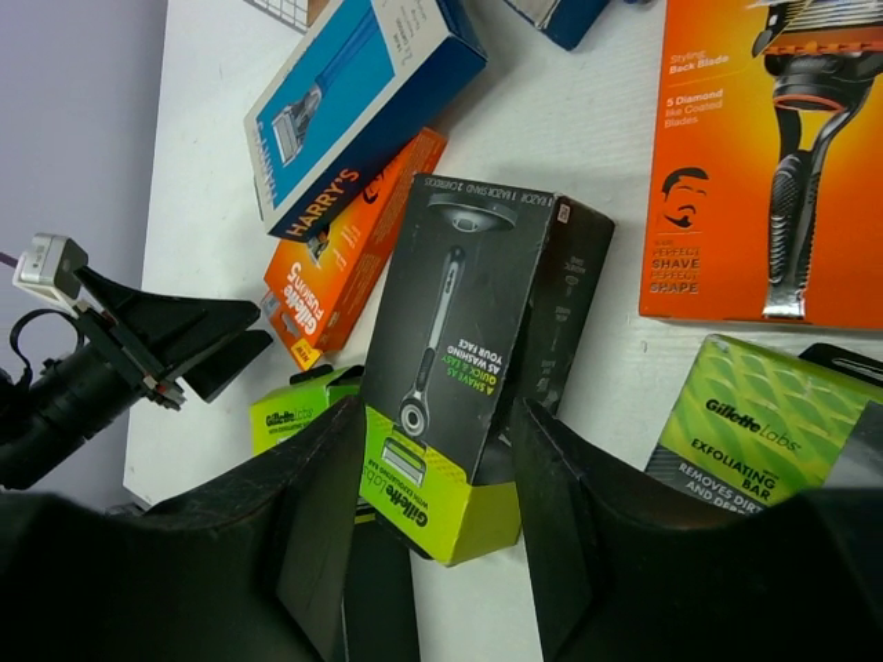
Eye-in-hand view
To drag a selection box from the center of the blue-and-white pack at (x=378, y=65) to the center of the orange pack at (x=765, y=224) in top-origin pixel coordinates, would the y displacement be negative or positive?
positive

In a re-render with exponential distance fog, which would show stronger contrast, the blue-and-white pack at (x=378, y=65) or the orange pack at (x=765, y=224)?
the orange pack

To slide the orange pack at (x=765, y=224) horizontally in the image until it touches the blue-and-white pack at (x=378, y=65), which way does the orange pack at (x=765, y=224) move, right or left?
left

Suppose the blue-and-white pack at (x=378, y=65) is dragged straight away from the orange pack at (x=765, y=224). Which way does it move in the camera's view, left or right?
left

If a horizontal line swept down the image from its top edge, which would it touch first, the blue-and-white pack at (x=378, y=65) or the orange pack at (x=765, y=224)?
the blue-and-white pack

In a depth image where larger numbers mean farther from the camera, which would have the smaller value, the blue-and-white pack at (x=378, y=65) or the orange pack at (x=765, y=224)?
the orange pack

